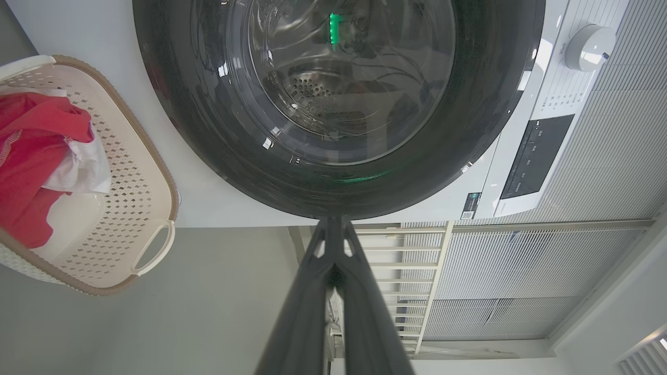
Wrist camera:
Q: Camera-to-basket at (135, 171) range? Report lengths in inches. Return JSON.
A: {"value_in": 17.7}
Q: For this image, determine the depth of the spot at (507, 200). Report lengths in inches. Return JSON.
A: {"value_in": 18.9}
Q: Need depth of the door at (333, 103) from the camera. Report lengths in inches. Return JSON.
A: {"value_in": 16.5}
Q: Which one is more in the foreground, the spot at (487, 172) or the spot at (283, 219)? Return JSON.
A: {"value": "spot at (487, 172)"}
